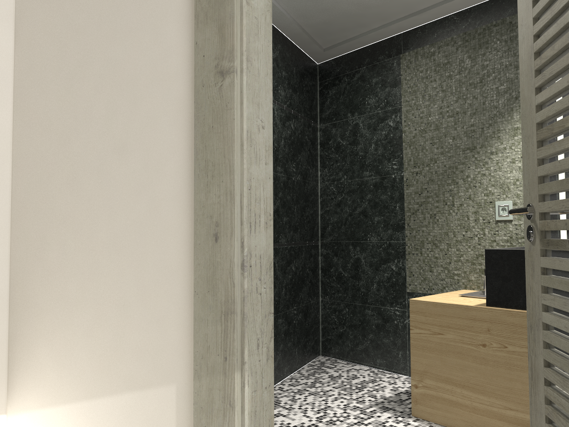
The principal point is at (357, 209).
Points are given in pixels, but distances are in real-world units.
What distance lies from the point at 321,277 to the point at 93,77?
3.27m

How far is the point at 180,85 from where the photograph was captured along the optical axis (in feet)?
4.57

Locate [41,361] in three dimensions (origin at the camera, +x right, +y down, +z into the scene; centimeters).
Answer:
(-107, 51, 165)

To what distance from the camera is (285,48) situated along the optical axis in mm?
4030

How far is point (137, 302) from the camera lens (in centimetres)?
144

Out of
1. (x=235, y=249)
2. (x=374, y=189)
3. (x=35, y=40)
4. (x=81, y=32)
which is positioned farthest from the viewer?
(x=374, y=189)

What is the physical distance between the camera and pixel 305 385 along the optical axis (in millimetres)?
3700

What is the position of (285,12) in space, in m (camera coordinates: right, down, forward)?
(-0.54, -1.49, 3.66)

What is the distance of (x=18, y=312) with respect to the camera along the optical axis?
1.72 meters

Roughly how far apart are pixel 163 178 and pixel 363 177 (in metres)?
2.93

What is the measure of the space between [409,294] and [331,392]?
0.96 metres

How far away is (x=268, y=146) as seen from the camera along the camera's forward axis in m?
1.39

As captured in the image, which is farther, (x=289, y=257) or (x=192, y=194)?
(x=289, y=257)

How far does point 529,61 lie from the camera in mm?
1841

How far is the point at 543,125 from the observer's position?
69.8 inches

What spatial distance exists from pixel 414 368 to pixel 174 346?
6.50 ft

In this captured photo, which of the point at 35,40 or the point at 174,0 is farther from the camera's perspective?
the point at 35,40

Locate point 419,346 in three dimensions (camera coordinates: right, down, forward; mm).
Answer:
(387, 846, 3018)

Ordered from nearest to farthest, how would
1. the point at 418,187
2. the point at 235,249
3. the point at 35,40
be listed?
1. the point at 235,249
2. the point at 35,40
3. the point at 418,187

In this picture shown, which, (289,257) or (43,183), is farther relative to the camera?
(289,257)

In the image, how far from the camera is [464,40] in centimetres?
358

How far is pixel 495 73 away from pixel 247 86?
2.55 m

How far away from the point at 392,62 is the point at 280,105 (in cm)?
101
